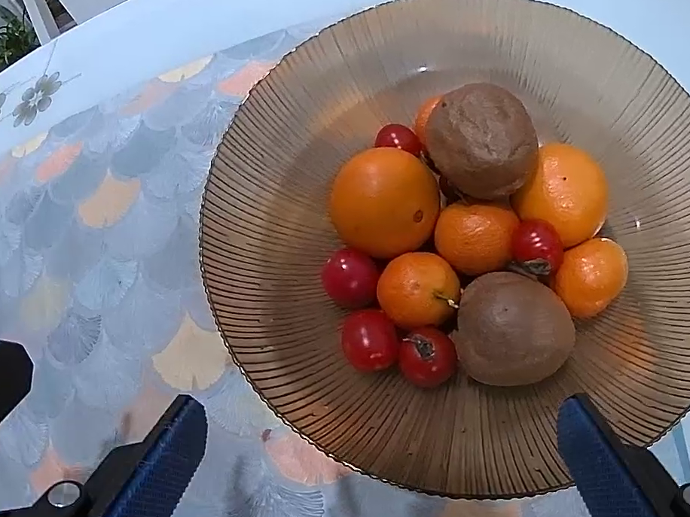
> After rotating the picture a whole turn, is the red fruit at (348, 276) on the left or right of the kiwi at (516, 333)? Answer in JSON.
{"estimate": "left"}
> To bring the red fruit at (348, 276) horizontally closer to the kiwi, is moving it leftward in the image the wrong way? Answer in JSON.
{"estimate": "yes"}
